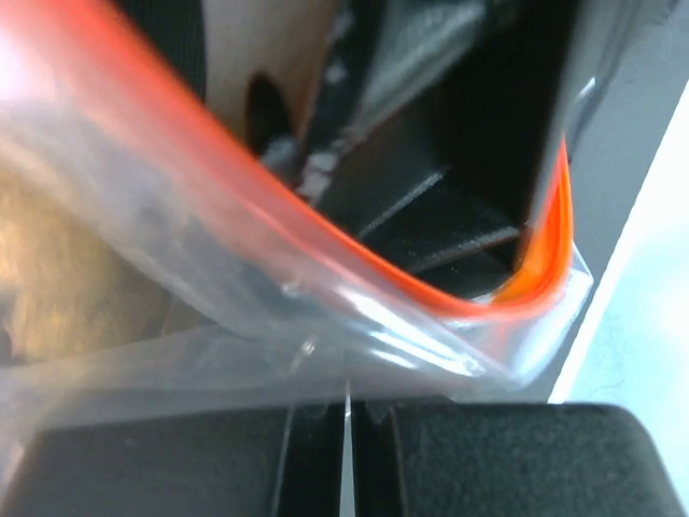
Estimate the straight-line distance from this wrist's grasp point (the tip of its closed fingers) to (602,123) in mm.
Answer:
180

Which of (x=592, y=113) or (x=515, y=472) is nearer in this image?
(x=515, y=472)

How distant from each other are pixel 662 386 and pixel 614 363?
0.051 metres

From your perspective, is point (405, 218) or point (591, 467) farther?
point (405, 218)

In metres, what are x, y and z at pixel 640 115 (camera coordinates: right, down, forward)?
(0.164, -0.083, 0.236)

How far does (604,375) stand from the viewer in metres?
0.225

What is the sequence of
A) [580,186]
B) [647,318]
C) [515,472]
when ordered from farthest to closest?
[647,318]
[580,186]
[515,472]

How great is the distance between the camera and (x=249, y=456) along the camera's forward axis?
30 millimetres

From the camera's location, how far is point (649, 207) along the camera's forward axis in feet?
0.793

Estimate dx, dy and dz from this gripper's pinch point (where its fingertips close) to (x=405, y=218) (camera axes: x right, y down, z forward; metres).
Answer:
(0.010, -0.028, -0.077)

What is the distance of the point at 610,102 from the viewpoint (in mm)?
225

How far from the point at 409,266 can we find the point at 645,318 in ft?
0.775

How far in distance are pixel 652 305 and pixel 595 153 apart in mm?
99

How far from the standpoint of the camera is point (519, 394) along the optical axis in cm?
20.1

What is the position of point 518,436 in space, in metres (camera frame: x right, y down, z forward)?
(0.013, 0.013, 0.031)

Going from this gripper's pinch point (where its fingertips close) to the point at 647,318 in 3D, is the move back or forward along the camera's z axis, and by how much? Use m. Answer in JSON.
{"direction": "forward", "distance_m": 0.093}

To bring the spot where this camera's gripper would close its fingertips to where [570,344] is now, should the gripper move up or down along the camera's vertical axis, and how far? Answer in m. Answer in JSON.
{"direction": "down", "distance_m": 0.022}

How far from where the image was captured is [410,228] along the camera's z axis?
0.234ft

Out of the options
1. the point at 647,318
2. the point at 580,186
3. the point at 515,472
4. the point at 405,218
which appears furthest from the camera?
the point at 647,318

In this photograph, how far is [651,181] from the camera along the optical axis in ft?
0.795

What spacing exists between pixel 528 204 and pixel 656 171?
0.242 metres

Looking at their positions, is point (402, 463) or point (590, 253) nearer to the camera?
point (402, 463)

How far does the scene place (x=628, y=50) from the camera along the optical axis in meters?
0.231

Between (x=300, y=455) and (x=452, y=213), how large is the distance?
0.045 meters

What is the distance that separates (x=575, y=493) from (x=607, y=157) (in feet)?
0.792

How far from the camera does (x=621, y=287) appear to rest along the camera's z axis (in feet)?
0.759

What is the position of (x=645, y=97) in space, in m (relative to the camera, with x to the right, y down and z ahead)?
(0.168, -0.094, 0.237)
